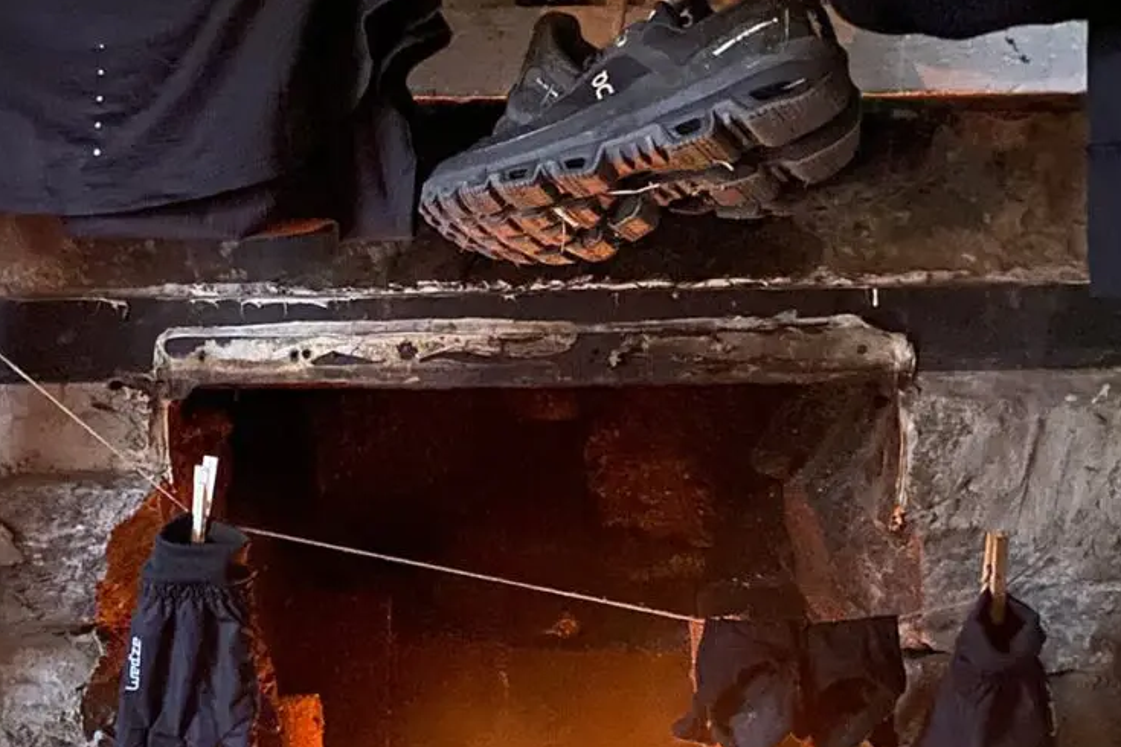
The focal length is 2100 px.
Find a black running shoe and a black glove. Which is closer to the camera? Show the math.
Black running shoe: at (652, 127), depth ~ 127.7 cm
Black glove: at (188, 689), depth ~ 150.5 cm
Compare the depths: 127.7 < 150.5
Closer: black running shoe
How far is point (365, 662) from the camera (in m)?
2.06
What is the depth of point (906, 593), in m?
1.64
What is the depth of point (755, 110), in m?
1.24
